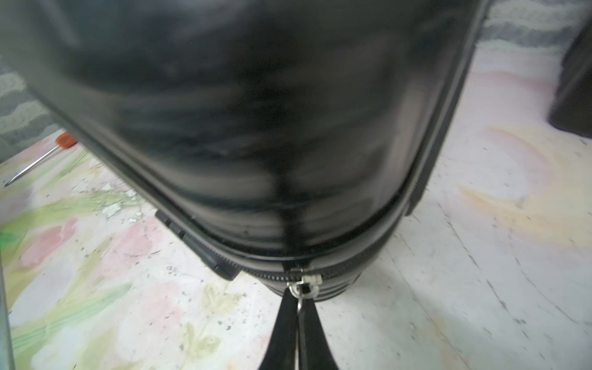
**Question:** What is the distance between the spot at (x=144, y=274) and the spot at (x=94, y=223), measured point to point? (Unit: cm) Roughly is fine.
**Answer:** Approximately 13 cm.

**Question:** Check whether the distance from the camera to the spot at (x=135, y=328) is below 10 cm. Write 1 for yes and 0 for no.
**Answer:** 0

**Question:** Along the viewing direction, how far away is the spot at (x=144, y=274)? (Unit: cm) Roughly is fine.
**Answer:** Roughly 22 cm.

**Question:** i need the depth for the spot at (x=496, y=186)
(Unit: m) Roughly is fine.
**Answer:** Depth: 0.22 m.

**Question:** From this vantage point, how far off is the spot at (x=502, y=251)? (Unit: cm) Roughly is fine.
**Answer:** It's about 18 cm away.

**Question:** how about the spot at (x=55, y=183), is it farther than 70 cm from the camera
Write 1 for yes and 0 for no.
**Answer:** 0

